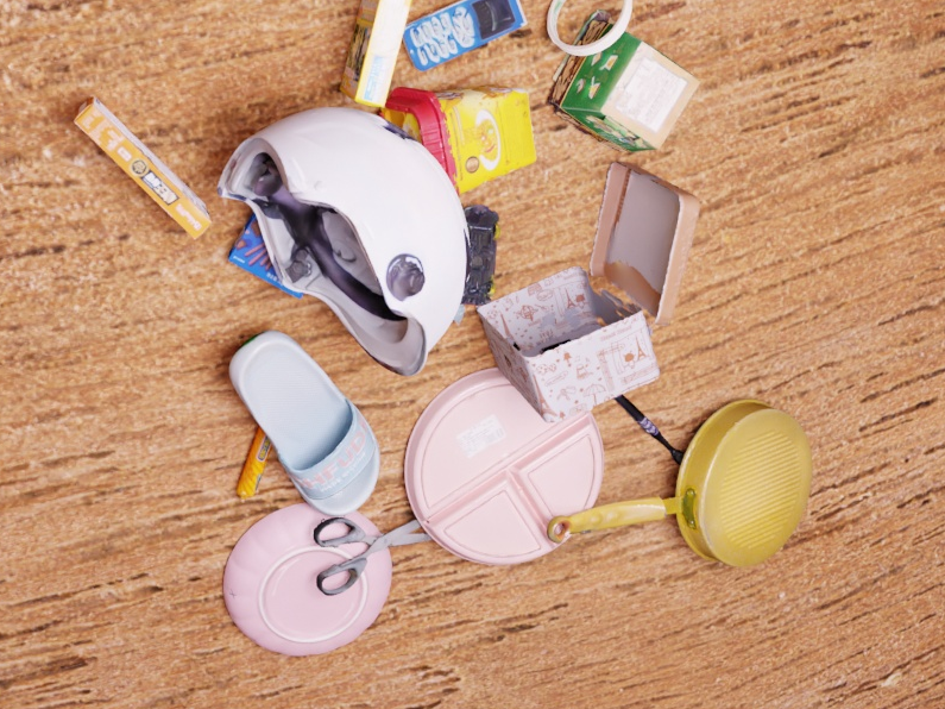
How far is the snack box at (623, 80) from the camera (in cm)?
109.8
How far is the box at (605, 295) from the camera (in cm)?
111.7
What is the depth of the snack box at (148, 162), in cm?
102.5
